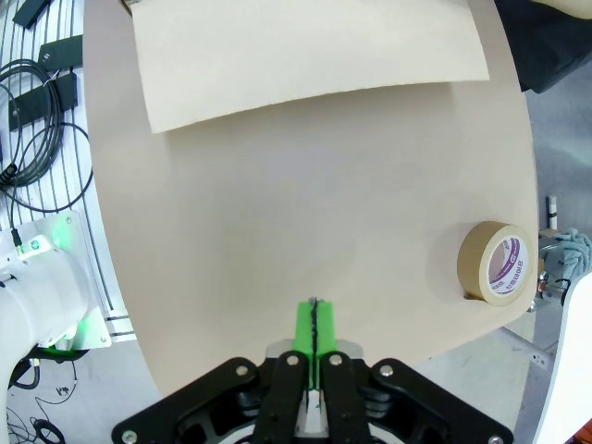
Give the 3D distance separating point <352, 170> and point <120, 286>. About 11.9 in
Measure point <292, 305> to point <426, 95>, straight line. About 12.1 in
How far is it from point <277, 116> over to point <457, 200>? About 9.9 in
What's the depth to point <352, 170>? About 14.5 in
